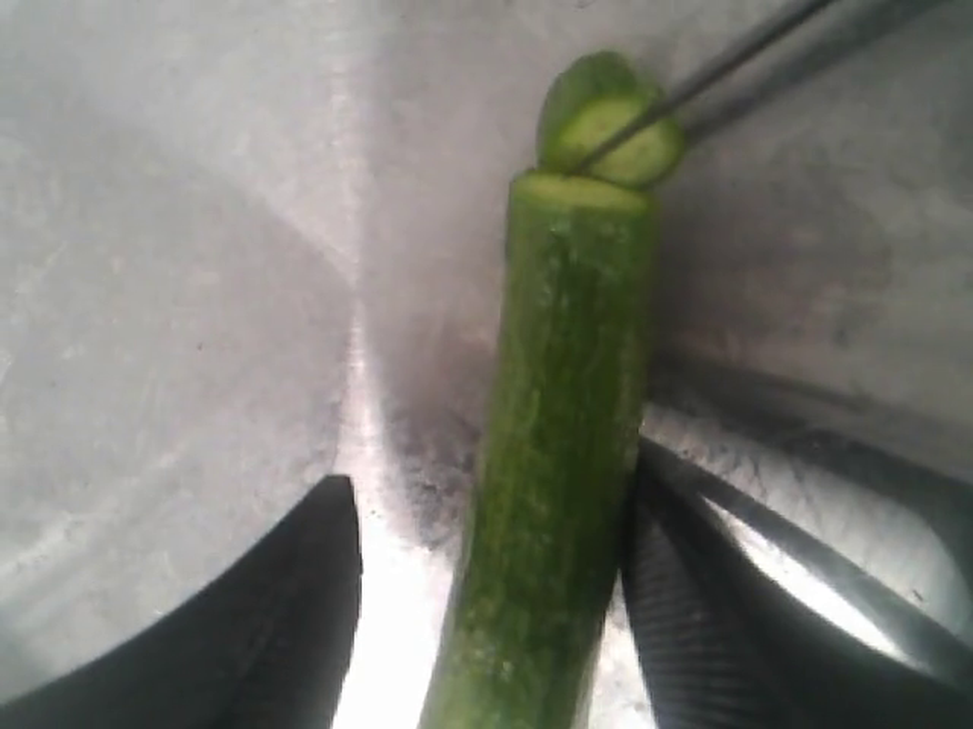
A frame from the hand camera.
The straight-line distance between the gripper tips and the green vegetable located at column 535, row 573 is 20 mm.
